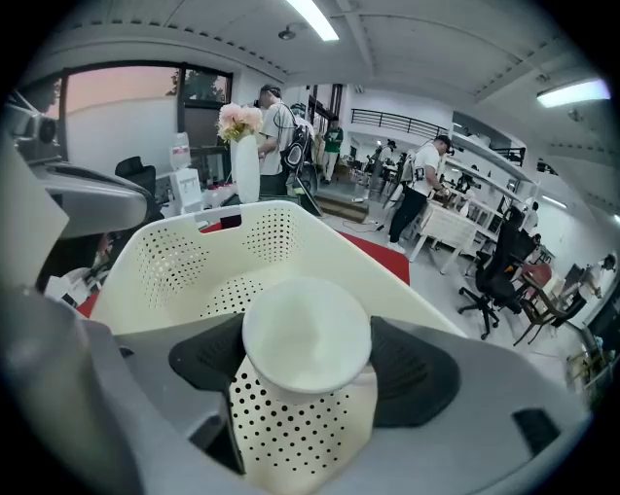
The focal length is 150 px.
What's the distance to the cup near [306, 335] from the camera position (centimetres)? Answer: Depth: 7.8 centimetres.
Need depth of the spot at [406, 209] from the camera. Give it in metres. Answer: The depth is 1.579 metres.
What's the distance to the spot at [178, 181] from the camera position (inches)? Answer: 52.8 inches from the camera.
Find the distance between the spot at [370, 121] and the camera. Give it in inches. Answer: Roughly 167.4 inches.
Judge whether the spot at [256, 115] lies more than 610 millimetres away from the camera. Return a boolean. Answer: False
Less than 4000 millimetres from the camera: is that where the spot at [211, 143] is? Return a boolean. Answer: True
